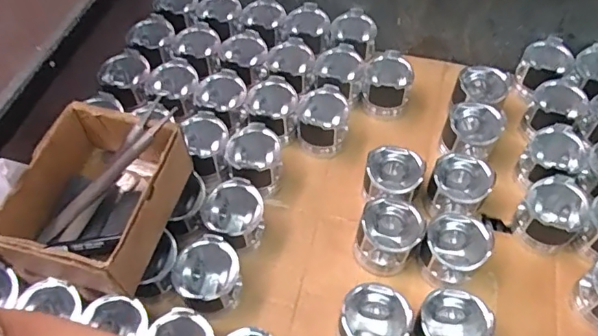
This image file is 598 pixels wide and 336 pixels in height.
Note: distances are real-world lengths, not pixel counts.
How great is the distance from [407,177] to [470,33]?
0.33 m

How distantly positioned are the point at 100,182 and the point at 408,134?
0.49 meters

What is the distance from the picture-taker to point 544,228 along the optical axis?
0.65 metres

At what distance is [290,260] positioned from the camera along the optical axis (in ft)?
2.30

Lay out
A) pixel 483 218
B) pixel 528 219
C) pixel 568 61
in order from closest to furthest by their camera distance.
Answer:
pixel 528 219 → pixel 483 218 → pixel 568 61

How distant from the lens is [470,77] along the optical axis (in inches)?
31.48

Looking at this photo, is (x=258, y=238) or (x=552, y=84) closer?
(x=258, y=238)

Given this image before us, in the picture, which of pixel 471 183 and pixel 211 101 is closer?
pixel 471 183

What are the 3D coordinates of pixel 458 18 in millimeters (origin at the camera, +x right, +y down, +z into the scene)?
(280, -261, 852)

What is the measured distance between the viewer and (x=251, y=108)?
78.8cm

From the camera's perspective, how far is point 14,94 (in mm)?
656

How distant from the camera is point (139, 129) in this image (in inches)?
23.98

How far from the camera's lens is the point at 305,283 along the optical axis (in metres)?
0.68

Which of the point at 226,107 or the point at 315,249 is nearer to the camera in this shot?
the point at 315,249

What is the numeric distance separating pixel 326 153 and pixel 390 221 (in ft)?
0.58

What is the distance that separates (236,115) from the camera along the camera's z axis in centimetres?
79.5

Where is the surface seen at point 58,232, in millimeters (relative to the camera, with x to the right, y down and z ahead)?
(-294, 79, 609)

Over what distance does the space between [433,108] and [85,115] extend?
55.0 centimetres

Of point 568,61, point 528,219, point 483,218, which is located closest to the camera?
point 528,219

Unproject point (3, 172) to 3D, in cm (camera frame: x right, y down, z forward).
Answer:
(-31.4, 0.5, 53.0)

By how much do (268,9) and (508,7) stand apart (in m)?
0.42

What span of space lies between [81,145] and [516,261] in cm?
62.5

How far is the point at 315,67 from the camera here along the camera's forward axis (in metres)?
0.83
